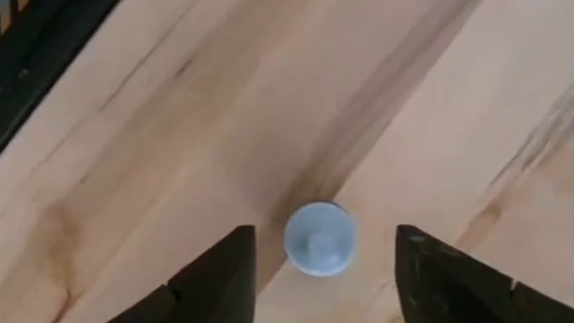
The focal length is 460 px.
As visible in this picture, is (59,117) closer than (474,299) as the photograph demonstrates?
No

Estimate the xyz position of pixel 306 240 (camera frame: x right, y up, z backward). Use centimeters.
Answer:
(0.5, -1.8, -10.8)

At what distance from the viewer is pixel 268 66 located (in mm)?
156

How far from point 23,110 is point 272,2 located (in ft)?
0.307

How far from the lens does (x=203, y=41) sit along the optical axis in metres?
0.157

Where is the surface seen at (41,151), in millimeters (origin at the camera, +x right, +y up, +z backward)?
(-84, 3, -156)

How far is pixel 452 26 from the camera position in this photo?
0.153 meters

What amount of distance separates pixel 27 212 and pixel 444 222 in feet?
0.453

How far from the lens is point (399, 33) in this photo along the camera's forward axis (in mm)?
154

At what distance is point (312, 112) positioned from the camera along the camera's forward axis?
152mm

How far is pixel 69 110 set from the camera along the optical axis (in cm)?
15.7

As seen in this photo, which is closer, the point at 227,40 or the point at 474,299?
the point at 474,299

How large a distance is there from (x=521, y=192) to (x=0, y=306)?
0.175 meters

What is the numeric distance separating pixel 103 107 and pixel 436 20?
0.117 m

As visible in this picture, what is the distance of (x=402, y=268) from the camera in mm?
98

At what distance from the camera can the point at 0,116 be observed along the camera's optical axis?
0.516ft

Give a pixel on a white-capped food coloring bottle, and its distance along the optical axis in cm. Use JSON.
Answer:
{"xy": [319, 239], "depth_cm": 10.7}
